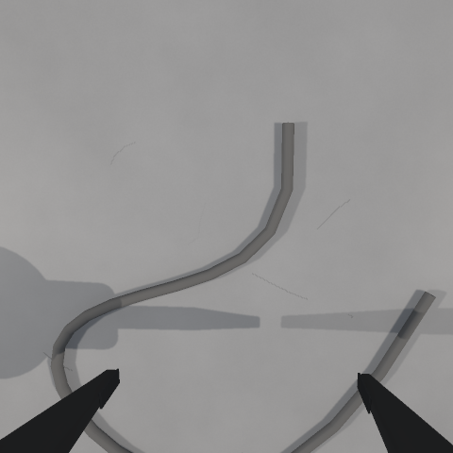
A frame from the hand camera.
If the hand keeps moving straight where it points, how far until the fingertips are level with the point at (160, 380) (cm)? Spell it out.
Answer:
five centimetres
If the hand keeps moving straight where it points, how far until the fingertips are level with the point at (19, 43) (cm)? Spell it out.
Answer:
five centimetres
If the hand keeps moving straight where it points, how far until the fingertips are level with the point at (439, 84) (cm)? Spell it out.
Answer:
five centimetres
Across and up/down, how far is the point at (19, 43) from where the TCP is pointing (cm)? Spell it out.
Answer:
left: eleven centimetres / up: fifteen centimetres
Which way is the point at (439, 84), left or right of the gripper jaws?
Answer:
right
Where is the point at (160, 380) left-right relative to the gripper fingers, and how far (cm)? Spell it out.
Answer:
left: five centimetres
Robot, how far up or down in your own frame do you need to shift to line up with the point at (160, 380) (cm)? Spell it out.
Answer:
down: three centimetres
